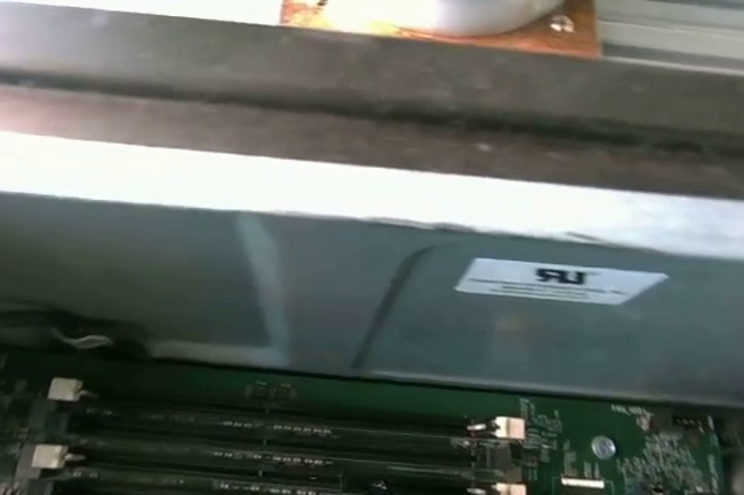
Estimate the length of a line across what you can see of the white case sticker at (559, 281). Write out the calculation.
Actual size ~ 3.1 cm
Opposite edges: (463, 274), (645, 289)
Apparent size = sqrt((645 - 463)**2 + (289 - 274)**2) = 183 px
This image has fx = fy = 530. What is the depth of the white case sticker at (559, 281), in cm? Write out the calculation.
Depth = focal length * actual size / apparent size = 530 * 3.1 / 183 = 9.0 cm
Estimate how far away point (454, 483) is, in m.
0.175
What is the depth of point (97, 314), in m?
0.147
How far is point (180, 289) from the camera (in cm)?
11.8
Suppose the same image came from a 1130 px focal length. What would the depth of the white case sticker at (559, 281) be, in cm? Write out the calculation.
Depth = focal length * actual size / apparent size = 1130 * 3.1 / 183 = 19.1 cm
